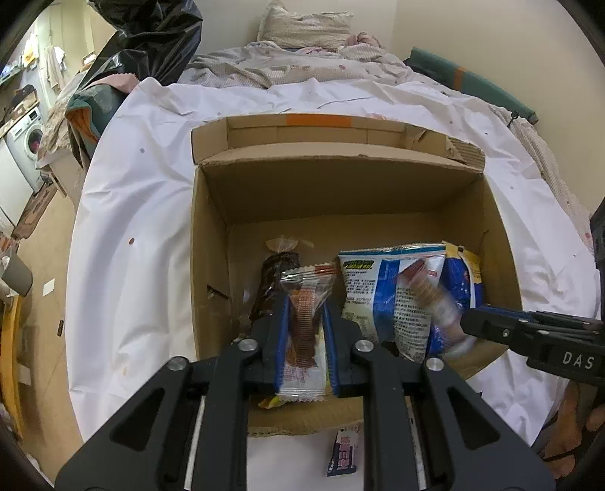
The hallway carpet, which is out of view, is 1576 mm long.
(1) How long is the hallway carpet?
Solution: The hallway carpet is 1576 mm long.
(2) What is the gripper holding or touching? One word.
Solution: Packet
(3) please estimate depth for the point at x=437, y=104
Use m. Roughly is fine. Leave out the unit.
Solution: 0.55
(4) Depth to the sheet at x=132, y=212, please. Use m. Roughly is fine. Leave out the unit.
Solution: 0.28
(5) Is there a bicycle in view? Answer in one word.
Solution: No
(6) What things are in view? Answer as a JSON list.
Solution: ["cardboard box", "snack packets", "white sheet", "pillow", "black plastic bag", "washing machine", "robot gripper"]
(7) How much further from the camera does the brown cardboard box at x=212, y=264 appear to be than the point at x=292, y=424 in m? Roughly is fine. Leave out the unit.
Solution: 0.06
